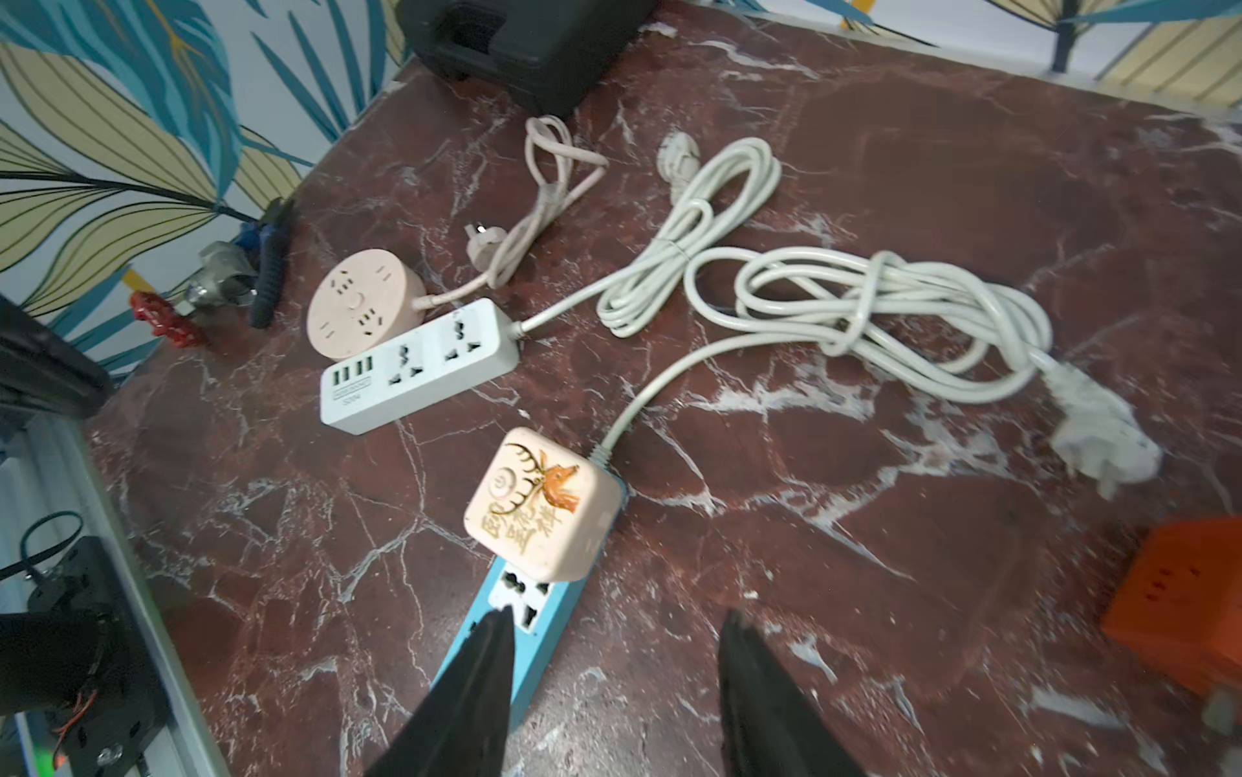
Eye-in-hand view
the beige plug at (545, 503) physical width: 69 mm
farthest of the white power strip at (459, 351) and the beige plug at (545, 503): The white power strip
